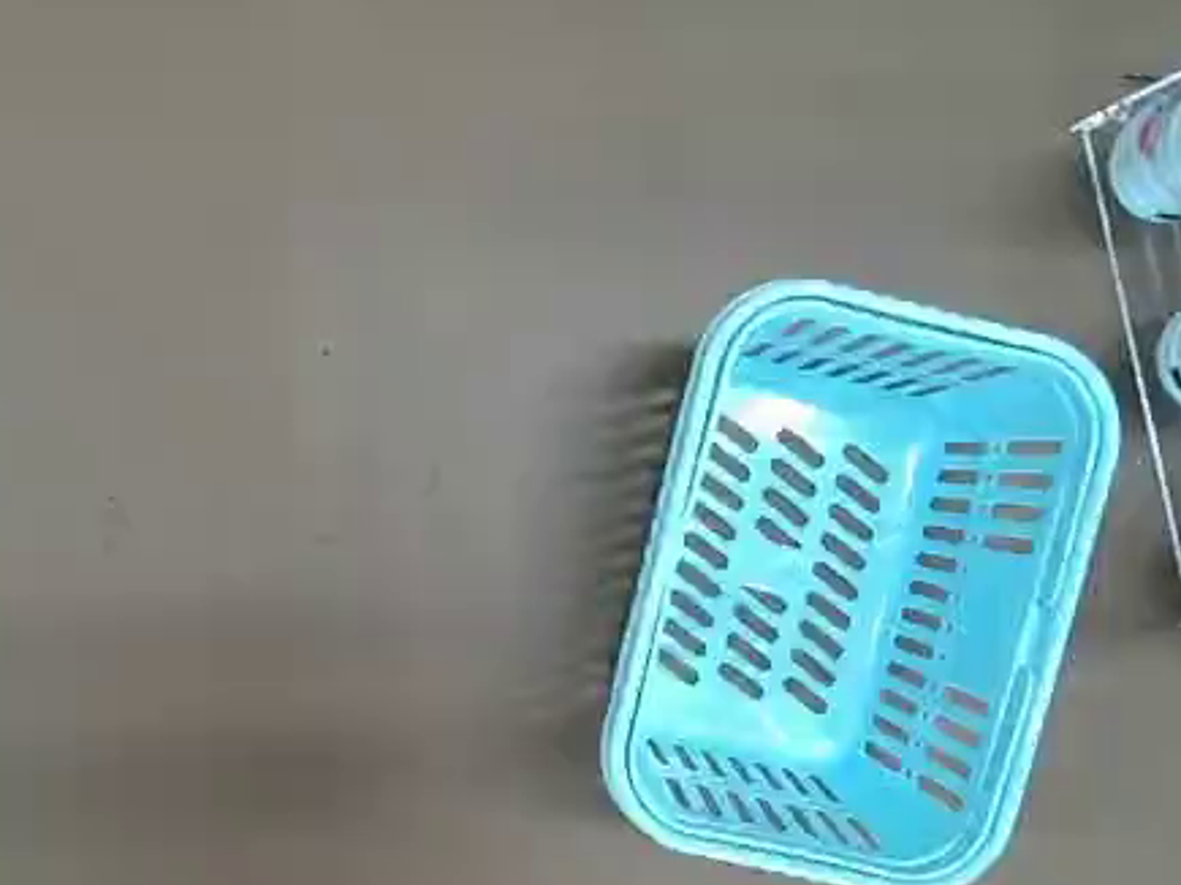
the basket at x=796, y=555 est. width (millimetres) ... 203
